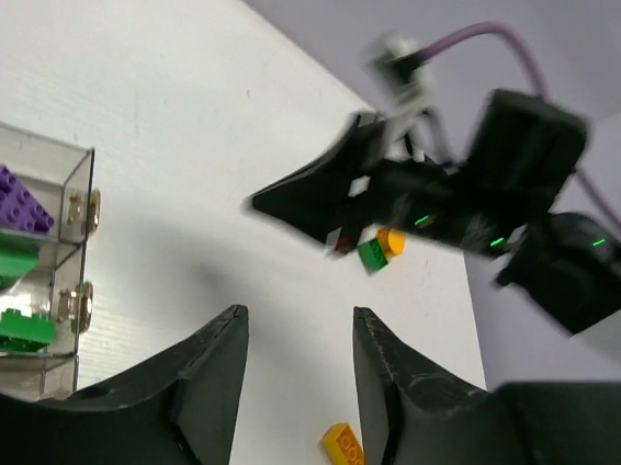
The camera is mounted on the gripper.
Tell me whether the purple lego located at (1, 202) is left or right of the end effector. Left.
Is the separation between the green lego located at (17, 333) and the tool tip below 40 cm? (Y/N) Y.
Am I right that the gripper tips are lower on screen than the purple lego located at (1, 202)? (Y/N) Y.
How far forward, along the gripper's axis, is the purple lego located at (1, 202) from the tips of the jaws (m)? Roughly 0.137 m.
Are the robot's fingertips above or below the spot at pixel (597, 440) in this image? Above.
